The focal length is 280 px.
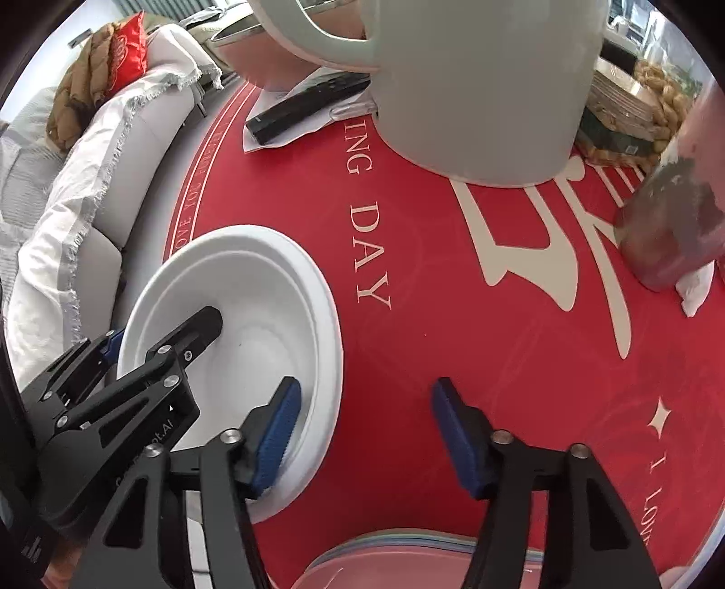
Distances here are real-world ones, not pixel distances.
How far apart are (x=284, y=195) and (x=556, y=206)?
0.18 meters

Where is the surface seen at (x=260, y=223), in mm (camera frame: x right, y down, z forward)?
(-69, -56, 168)

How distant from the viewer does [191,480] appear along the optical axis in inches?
2.38

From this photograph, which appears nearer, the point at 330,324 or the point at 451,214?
the point at 330,324

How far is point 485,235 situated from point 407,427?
4.27 inches

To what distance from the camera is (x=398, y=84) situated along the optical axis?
0.12 metres

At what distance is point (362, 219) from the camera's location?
15.6cm

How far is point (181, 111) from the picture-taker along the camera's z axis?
75.5 centimetres

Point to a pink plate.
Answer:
(408, 567)

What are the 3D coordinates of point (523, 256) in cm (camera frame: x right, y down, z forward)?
(8.7, -2.9, 13.4)

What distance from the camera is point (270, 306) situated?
128 mm

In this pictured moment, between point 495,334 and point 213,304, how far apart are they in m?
0.15

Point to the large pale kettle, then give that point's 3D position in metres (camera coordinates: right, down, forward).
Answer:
(476, 82), at (0.056, -0.114, 0.097)

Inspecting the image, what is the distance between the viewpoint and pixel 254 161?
189mm

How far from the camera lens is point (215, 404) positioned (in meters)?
0.13

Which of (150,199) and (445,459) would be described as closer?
(445,459)

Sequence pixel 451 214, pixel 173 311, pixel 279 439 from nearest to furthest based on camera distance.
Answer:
pixel 279 439, pixel 173 311, pixel 451 214

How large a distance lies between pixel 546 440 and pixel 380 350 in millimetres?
98

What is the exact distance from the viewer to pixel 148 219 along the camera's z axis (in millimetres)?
766
